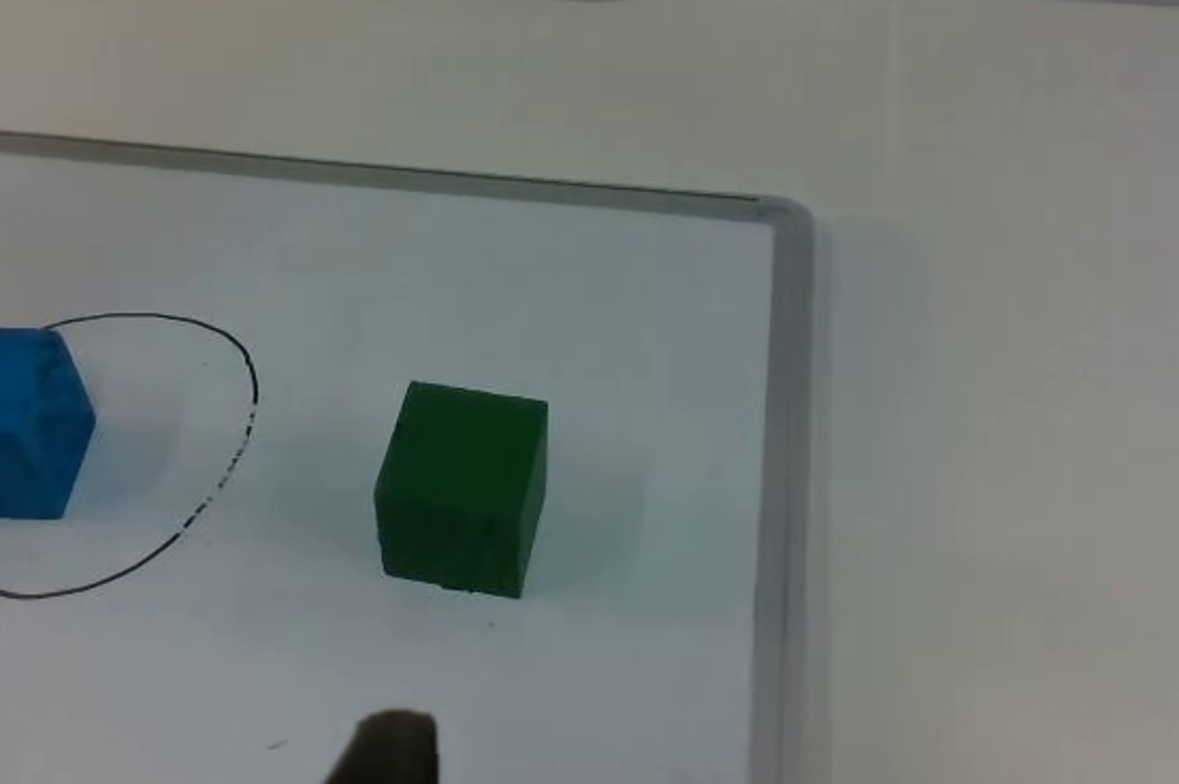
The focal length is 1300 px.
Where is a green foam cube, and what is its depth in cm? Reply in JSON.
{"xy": [461, 488], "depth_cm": 40.5}
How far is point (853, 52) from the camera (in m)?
0.653
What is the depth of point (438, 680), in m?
0.417
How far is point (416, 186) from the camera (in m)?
0.588
